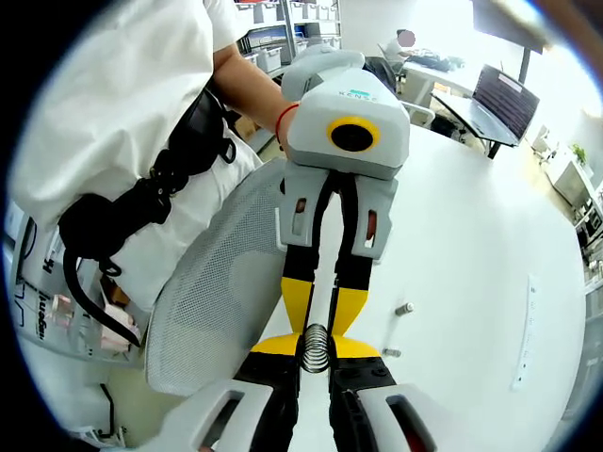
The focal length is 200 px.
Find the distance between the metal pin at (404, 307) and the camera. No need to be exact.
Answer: 27 centimetres
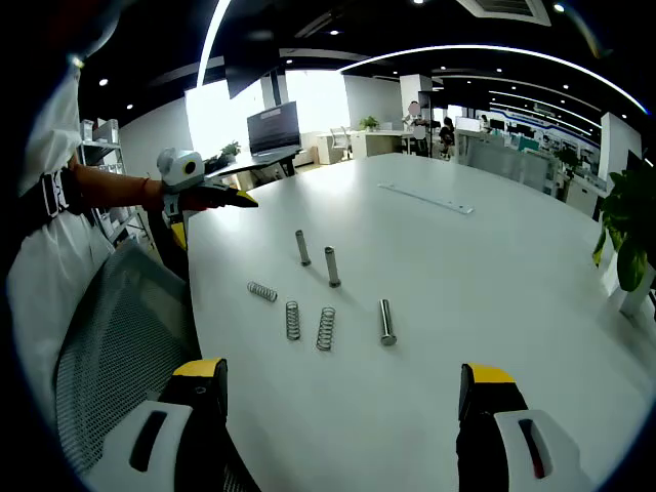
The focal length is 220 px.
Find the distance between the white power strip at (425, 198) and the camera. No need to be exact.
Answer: 53 centimetres
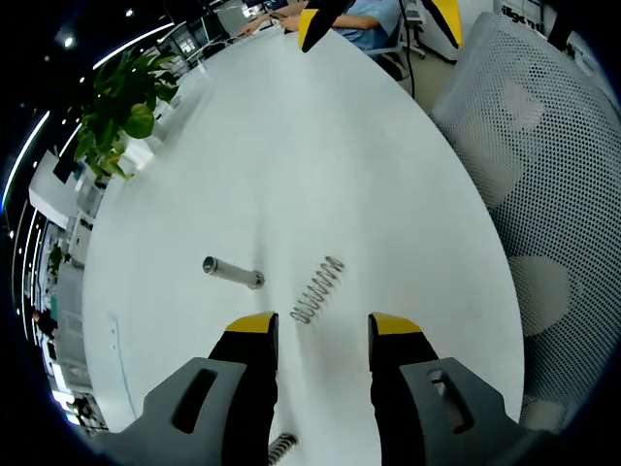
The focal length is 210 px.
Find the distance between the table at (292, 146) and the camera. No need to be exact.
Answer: 22 centimetres
